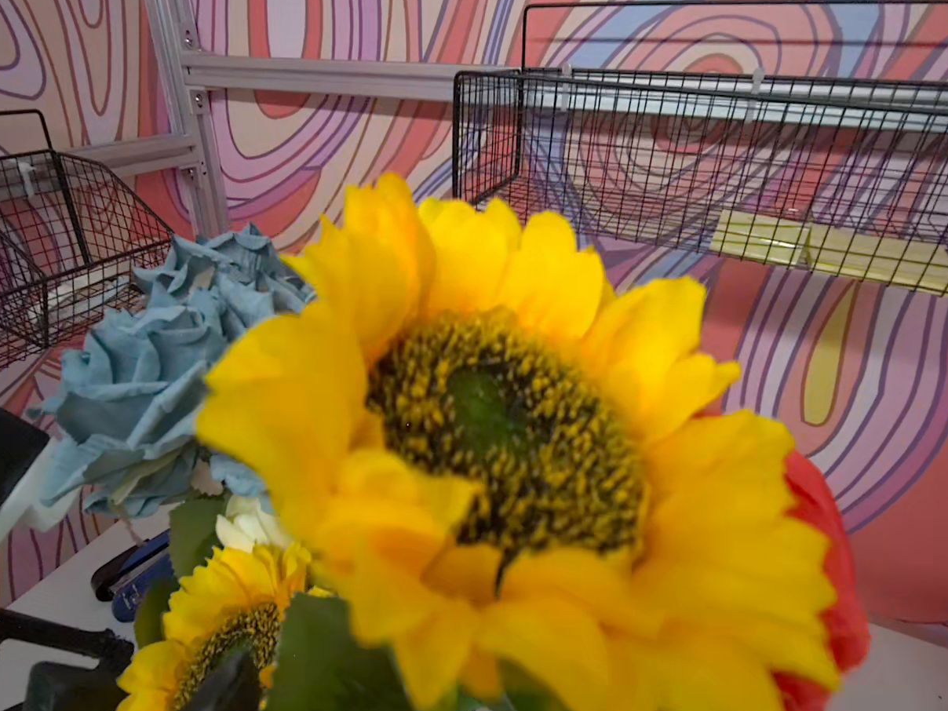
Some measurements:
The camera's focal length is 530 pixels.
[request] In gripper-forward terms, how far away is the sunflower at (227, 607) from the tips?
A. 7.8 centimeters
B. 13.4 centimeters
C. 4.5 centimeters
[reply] A
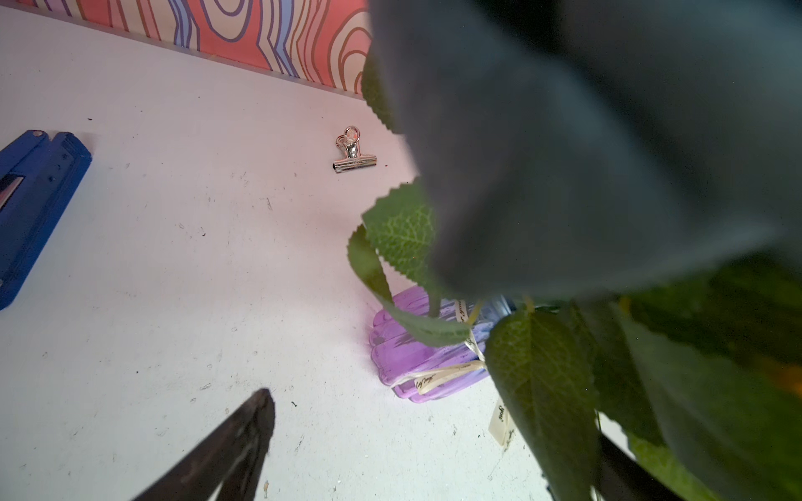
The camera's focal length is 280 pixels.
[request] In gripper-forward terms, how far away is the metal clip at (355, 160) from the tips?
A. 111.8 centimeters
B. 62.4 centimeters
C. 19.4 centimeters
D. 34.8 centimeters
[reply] D
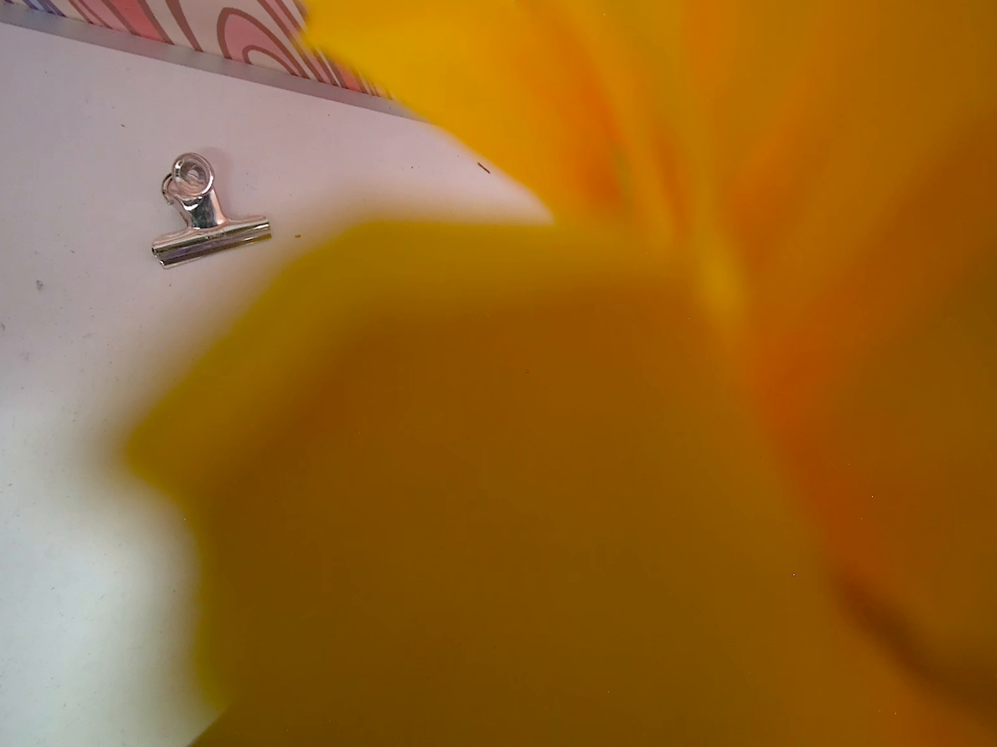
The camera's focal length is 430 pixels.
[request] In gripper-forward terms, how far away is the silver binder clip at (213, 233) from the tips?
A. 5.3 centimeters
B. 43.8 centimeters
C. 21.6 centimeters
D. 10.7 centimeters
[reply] C
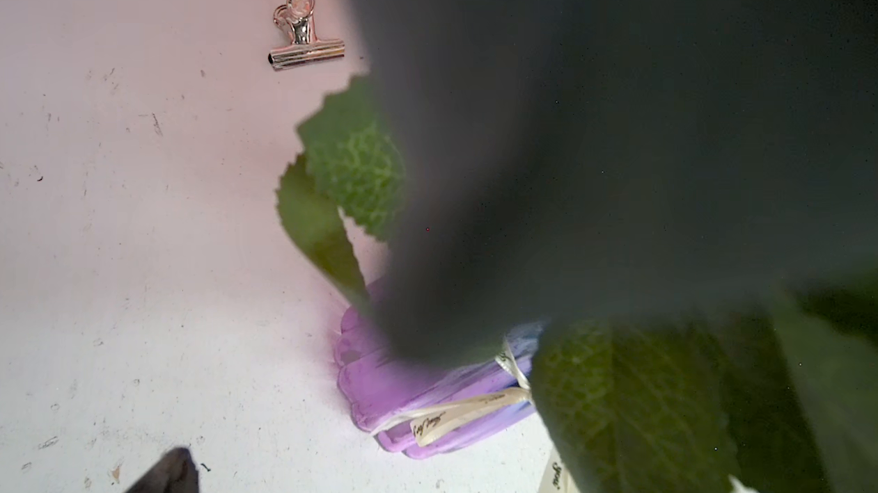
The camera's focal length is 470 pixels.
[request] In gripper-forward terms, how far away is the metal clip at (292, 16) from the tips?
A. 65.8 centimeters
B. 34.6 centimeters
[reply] B
